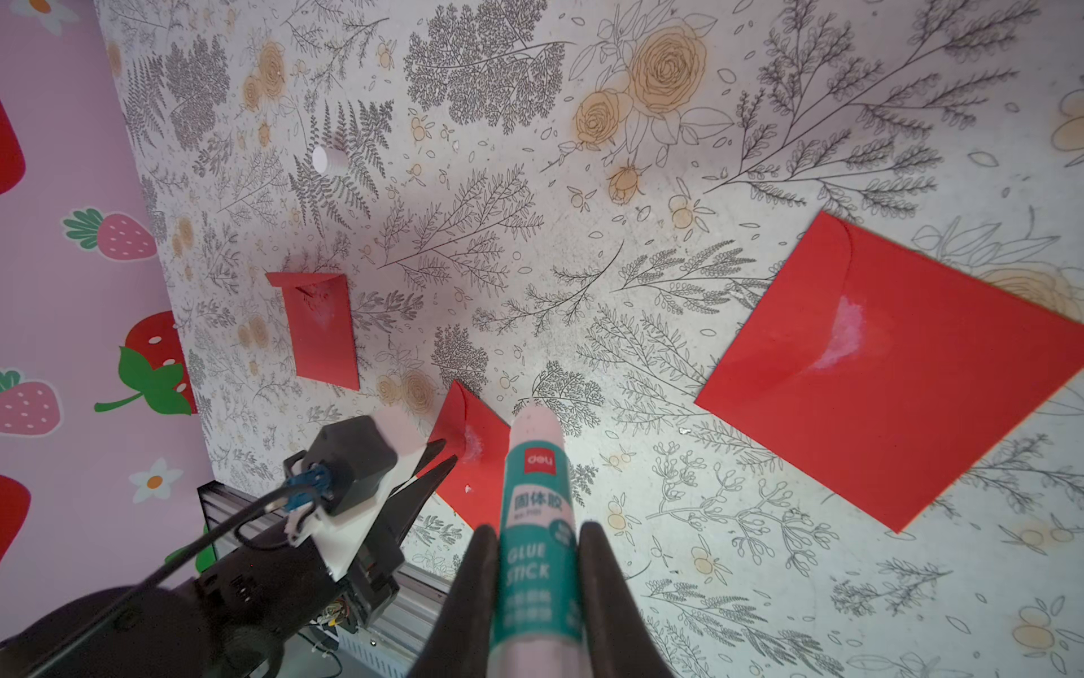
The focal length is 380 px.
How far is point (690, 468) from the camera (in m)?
0.24
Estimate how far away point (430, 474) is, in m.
0.29
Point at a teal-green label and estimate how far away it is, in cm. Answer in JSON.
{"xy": [540, 575], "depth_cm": 7.5}
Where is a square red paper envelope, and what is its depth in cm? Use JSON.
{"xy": [886, 363], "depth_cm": 18.1}
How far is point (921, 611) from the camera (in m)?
0.19
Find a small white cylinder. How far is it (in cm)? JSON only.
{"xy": [329, 159], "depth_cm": 32.2}
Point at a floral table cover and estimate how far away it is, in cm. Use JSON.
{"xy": [600, 159], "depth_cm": 22.9}
